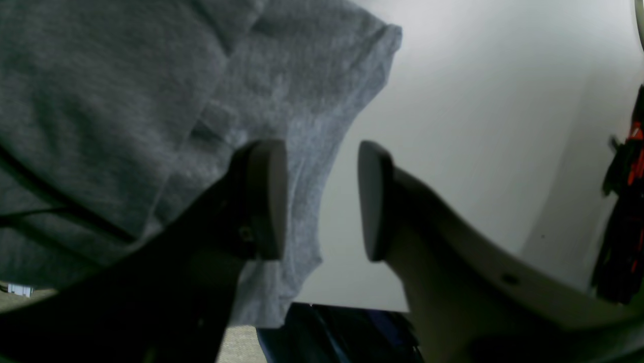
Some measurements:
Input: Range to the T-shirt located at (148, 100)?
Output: 0.142 m
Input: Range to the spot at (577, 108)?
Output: 0.349 m
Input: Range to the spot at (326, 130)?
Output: 0.201 m
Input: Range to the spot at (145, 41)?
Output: 0.137 m
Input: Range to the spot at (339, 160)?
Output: 0.213 m
